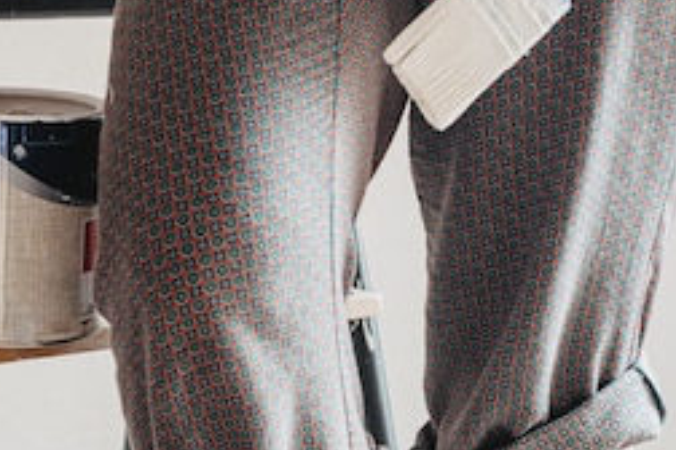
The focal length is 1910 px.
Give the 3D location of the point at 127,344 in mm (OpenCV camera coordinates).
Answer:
(-98, 55, 884)

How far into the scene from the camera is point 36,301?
38.0 inches

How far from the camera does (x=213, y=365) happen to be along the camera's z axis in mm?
856

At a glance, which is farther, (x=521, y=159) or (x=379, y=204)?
(x=379, y=204)

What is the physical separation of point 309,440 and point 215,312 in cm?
8

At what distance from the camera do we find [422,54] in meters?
0.85

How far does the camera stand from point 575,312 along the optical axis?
95 cm

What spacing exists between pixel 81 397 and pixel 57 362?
0.04 metres

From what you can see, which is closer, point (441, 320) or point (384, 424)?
point (441, 320)

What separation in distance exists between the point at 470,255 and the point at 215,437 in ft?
0.54

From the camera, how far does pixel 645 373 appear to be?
3.24 feet

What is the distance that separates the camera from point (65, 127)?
3.16 feet

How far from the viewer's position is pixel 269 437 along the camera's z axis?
2.85ft

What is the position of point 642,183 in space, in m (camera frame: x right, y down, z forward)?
(0.15, -0.02, 0.95)

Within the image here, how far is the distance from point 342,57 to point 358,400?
0.17 m

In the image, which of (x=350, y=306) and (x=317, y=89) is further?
(x=350, y=306)

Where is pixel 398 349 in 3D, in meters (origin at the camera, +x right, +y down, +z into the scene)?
(0.05, 0.11, 1.63)

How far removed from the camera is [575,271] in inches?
36.7

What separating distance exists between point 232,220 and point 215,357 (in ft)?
0.20

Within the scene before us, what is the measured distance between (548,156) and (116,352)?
8.9 inches

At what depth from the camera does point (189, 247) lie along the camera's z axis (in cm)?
86

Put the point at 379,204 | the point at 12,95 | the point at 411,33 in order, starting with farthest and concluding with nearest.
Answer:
the point at 379,204 → the point at 12,95 → the point at 411,33

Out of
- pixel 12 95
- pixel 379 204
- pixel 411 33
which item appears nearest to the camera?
pixel 411 33
